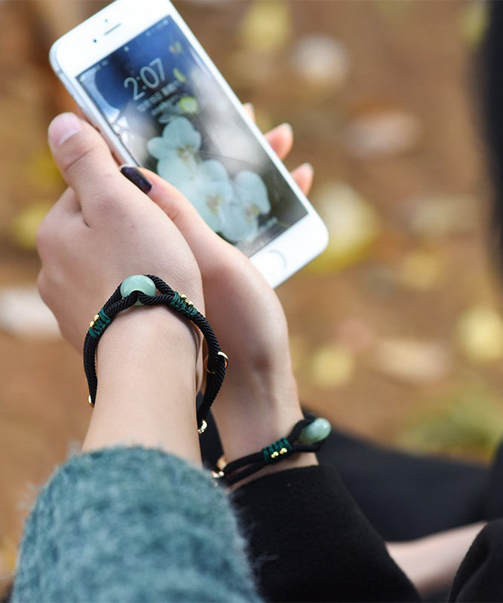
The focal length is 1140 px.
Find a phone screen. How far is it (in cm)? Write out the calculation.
Pixel: (193, 136)
Edge pixels: (118, 48), (277, 236)
Size in pixels = √((277 − 118)² + (236 − 48)²) = 246 px
True size ≈ 11.3 cm
Depth = focal length × true size ÷ size in pixels = 1140 × 11.3 ÷ 246 = 52.4 cm
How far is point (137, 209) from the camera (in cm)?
44.1
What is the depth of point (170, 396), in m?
0.390
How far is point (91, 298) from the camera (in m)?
0.456
